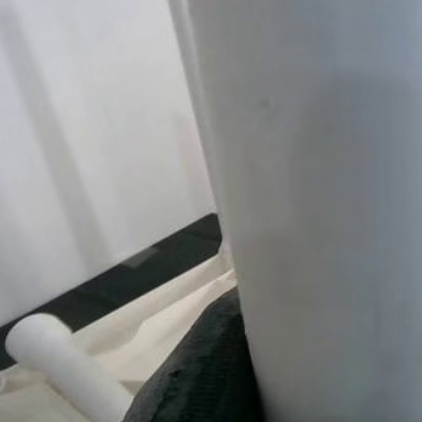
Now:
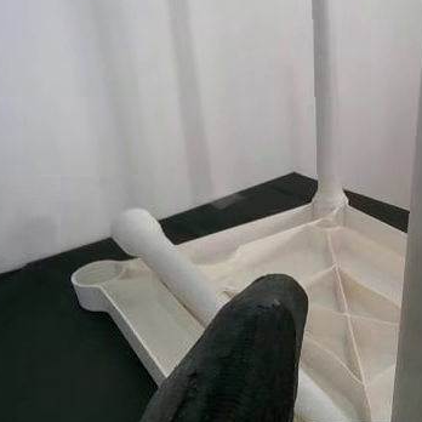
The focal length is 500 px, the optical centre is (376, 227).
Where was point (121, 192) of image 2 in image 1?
[3, 282]
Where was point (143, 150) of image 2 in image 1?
[21, 233]
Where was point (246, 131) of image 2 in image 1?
[141, 189]
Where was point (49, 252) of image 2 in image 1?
out of view
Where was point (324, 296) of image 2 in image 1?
hidden
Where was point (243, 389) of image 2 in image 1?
on the gripper
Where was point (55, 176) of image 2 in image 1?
out of view
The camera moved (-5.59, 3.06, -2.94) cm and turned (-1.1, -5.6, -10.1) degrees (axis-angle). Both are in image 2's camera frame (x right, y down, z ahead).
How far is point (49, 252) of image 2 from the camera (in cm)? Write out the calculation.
In image 1: out of view, so can't triangulate
Depth by eye ≈ 65.5 cm
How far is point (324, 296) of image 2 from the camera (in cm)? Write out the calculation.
In image 1: hidden, so can't triangulate
Depth by eye ≈ 55.5 cm
